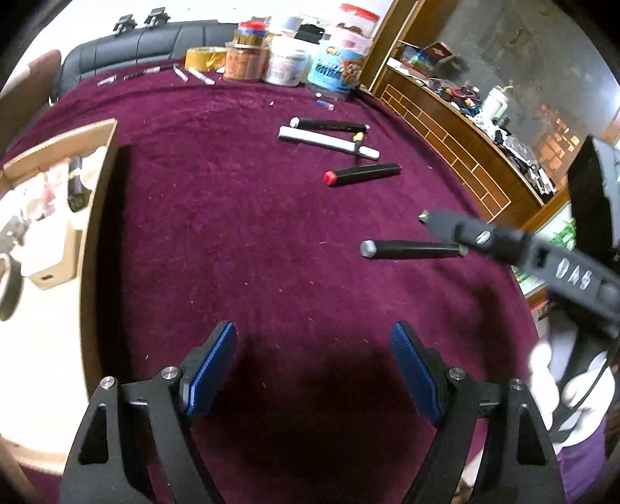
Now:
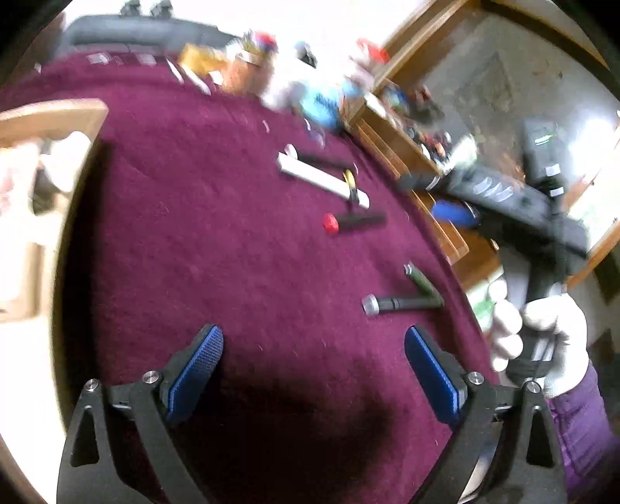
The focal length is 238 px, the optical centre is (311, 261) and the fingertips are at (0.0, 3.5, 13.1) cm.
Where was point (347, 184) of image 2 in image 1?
[353, 141]
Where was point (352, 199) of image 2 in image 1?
[357, 151]
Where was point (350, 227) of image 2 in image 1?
[353, 179]
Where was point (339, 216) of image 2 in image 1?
[343, 170]
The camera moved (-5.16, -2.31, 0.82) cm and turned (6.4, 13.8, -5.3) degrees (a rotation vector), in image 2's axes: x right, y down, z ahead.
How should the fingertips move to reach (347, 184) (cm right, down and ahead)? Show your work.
Same point in image 1: (353, 141)
Lens distortion: too large to triangulate
Depth ~ 31.3 cm
Right of the camera ~ 4.9 cm
Down from the camera ~ -10.6 cm
From the fingertips = (right, down, depth) - fingertips = (4.9, -10.6, 31.3) - (0.0, 3.5, 13.1) = (4.9, -14.1, 18.2) cm
Is that point where the fingertips would close? no
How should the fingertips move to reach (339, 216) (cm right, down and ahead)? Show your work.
Same point in image 1: (343, 170)
Lens distortion: small
Corrected for the turn = (343, 170) rotated by (-6.4, -13.8, 5.3) degrees = (292, 200)
Shift in x = 292 - 339 = -47 px
Pixels from centre = 292 - 311 = -19 px
Depth = (focal length * move right - pixels from centre * move ahead) / shift = (238 * (-5.16) - (-19) * 0.82) / (-47) = (-1228.08 - (-15.58)) / (-47) = -1212.5 / (-47) = 25.8 cm
Right of the camera ~ 3.1 cm
Down from the camera ~ -5.0 cm
From the fingertips = (right, down, depth) - fingertips = (3.1, -5.0, 25.8) - (0.0, 3.5, 13.1) = (3.1, -8.5, 12.7) cm
Is that point where the fingertips would close? no
